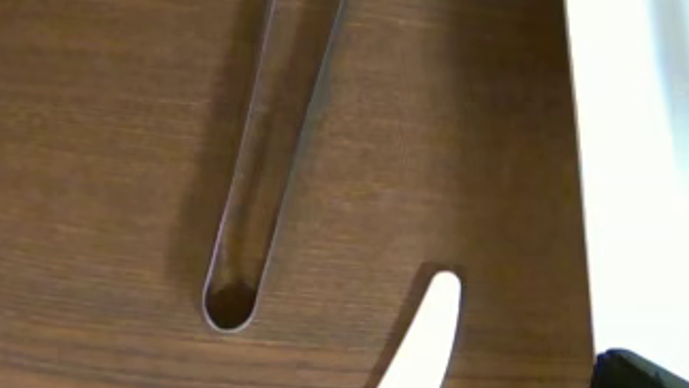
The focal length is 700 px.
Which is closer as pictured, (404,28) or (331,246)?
(331,246)

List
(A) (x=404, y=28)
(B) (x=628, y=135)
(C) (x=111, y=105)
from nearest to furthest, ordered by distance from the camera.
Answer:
(B) (x=628, y=135), (C) (x=111, y=105), (A) (x=404, y=28)

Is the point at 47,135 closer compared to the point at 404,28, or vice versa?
the point at 47,135

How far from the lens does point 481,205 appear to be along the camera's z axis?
0.306 metres

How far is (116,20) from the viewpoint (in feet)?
0.978

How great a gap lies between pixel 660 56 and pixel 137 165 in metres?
0.239

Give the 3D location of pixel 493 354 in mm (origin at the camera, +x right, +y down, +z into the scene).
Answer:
(59, 65, 295)

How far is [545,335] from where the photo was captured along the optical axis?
299 millimetres

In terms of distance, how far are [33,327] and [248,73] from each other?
0.139 meters

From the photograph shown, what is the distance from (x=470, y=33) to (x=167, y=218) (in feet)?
0.525

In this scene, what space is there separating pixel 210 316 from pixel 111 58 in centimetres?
12.0

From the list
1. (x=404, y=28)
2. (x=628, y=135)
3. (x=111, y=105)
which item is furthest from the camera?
(x=404, y=28)

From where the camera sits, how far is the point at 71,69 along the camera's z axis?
291 mm

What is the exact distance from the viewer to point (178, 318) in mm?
278

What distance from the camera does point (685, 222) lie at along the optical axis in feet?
1.038

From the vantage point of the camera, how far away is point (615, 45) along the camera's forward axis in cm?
27.5

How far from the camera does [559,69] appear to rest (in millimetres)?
324

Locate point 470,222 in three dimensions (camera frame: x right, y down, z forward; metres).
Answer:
(0.052, 0.012, 0.304)

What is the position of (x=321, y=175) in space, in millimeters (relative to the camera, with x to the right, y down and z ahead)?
(-11, -8, 298)

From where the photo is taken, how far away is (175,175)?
0.289m

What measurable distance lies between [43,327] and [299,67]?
0.504 ft

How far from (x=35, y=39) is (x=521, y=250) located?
9.08 inches
